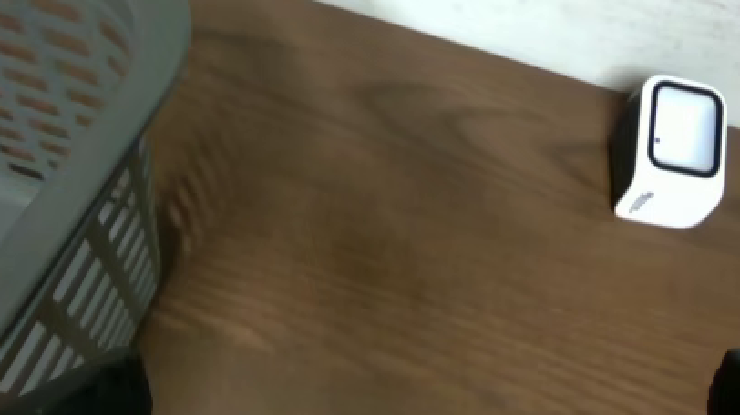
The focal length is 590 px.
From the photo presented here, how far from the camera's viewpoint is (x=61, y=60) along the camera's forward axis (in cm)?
37.0

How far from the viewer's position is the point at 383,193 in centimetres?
53.1

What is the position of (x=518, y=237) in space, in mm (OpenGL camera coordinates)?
(135, -27, -528)

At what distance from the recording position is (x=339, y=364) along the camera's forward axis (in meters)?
0.464

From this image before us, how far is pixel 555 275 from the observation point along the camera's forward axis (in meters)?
0.516

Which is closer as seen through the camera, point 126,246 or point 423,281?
point 126,246

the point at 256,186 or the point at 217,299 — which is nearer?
the point at 217,299

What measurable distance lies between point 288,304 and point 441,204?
16.0cm

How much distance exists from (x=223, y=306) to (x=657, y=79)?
0.424 metres

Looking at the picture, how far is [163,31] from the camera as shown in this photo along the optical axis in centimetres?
26.5

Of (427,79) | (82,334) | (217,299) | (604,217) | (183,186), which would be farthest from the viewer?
(427,79)

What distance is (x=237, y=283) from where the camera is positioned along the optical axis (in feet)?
1.583

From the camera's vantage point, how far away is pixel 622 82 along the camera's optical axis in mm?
610

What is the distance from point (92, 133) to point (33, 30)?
13.2cm

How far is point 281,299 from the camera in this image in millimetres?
481

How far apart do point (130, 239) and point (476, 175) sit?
0.313 meters

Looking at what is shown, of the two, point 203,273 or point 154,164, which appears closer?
point 203,273

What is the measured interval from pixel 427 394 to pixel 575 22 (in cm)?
37.4

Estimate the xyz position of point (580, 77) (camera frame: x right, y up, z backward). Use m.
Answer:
(0.230, 0.142, -0.621)

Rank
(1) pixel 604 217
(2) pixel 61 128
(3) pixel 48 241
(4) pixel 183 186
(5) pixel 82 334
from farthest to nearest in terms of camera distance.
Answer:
(1) pixel 604 217 > (4) pixel 183 186 > (2) pixel 61 128 > (5) pixel 82 334 > (3) pixel 48 241

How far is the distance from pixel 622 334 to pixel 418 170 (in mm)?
230

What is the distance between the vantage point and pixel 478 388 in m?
0.468

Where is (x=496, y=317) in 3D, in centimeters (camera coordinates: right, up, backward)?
(10.6, -9.2, -49.4)
